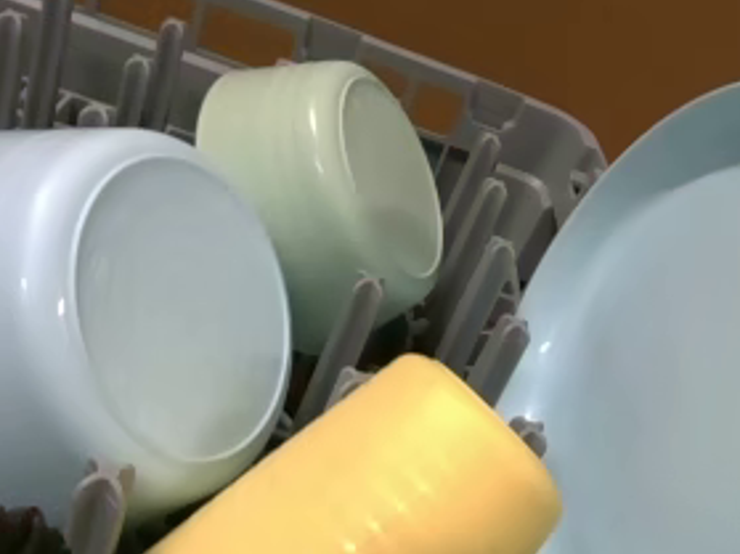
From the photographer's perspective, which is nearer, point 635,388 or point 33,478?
point 33,478

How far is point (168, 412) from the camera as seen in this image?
0.217 meters

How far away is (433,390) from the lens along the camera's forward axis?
20.8 cm

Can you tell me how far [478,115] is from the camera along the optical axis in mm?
460

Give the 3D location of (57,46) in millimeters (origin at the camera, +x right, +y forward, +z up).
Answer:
(-147, 428, 110)

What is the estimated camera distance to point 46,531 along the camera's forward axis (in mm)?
98

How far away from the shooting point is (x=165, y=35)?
1.395 ft

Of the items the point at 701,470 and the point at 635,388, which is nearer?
the point at 701,470

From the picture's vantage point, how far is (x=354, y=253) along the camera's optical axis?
0.299m

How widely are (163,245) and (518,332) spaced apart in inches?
5.83

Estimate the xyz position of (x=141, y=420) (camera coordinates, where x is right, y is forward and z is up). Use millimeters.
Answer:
(-52, 212, -33)

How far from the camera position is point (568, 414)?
1.046 feet

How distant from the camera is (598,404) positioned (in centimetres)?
30.9

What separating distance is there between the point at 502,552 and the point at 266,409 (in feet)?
0.265

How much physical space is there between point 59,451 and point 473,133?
0.305m

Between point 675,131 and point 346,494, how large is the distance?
184 millimetres

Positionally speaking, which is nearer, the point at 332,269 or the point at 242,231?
the point at 242,231

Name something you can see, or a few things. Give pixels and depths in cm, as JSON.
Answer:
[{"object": "small yellow plastic cup", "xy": [346, 550], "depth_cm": 19.0}]
